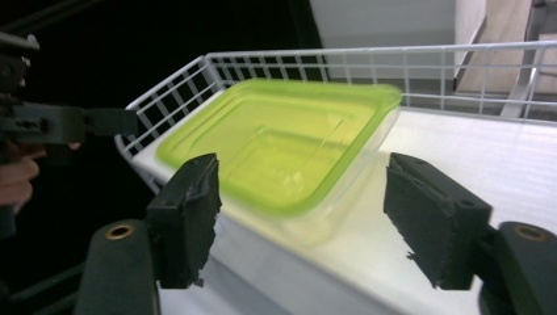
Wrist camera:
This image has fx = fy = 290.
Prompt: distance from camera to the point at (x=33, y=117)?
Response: 8.2in

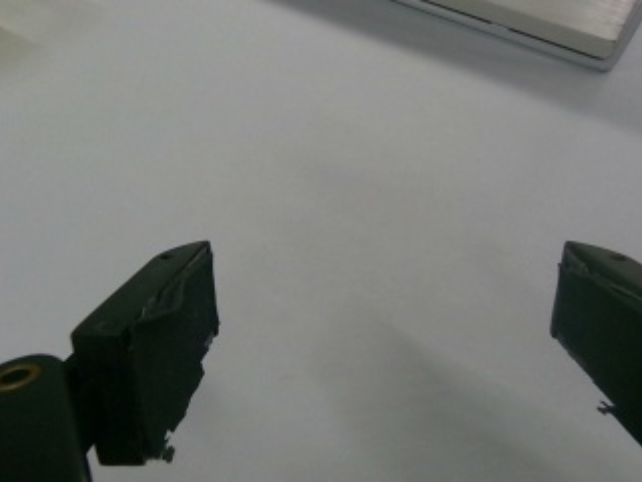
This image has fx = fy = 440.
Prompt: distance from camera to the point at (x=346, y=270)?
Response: 6.1in

